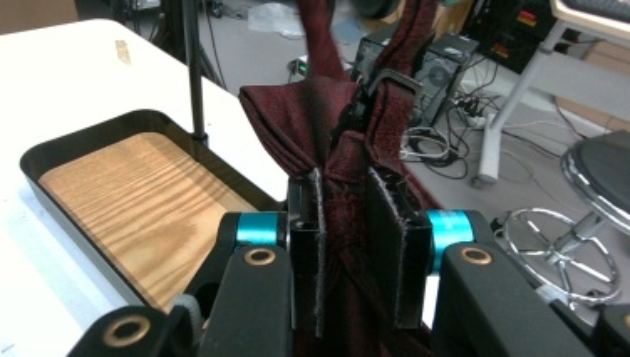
1. Estimate depth: the dark red cloth at [345, 143].
About 119 millimetres
2. Could you check which is nearer to the camera, the surface at [508, 150] or the surface at [605, 191]?
The surface at [605, 191]
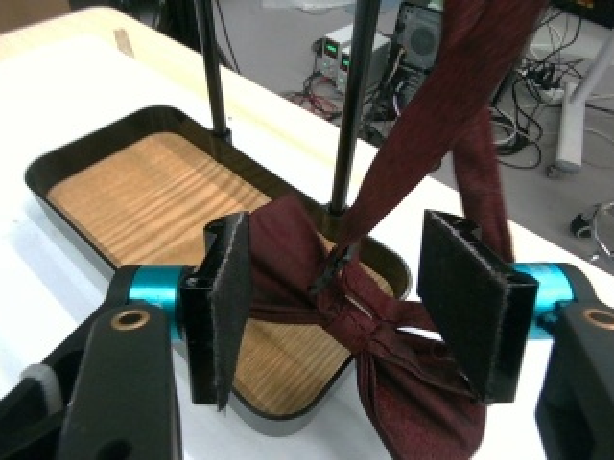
3. Estimate depth: the black tray at [125, 206].
About 236 millimetres
4. Could you check which is nearer to the camera, the surface at [597, 135] or the surface at [302, 340]?
The surface at [302, 340]
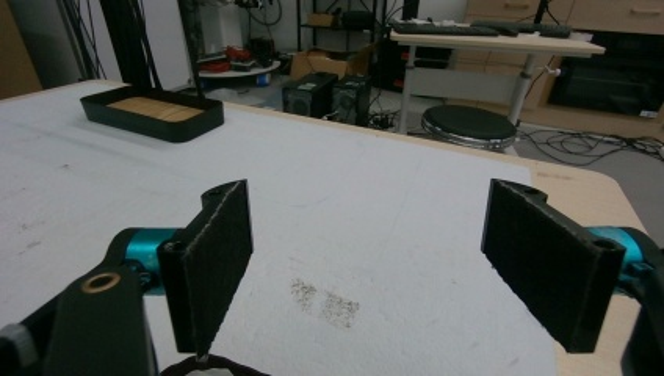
5. Estimate depth: the smudgy stain at [329, 303].
About 234 millimetres
6. Could you check which is nearer to the camera, the surface at [603, 342] or the round stool at [469, 124]?
The surface at [603, 342]
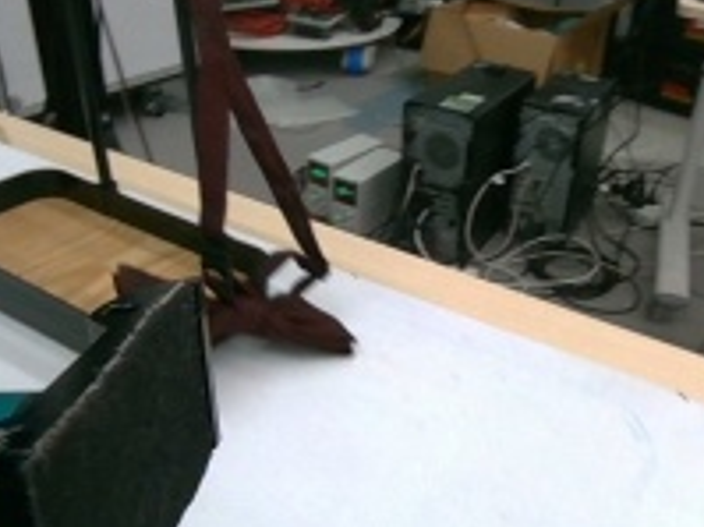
7. Estimate depth: the strap at [217, 129].
About 345 millimetres
8. Could you check which is nearer to the camera, the surface at [19, 206] or the surface at [327, 443]?
The surface at [327, 443]
